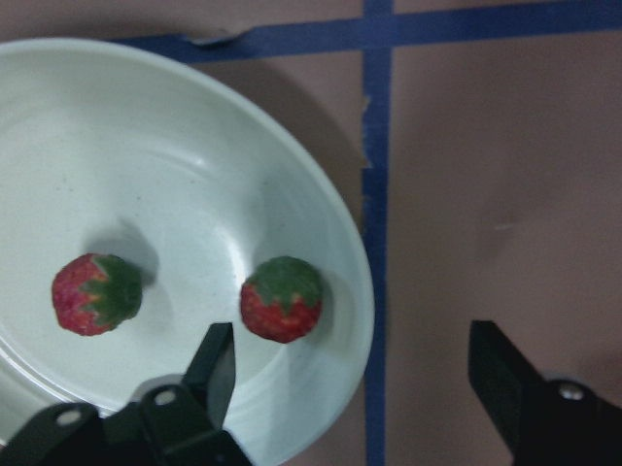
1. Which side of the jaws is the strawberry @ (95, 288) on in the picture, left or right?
left
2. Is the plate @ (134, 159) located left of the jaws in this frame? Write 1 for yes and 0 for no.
1
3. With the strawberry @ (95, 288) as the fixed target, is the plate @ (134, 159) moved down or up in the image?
down
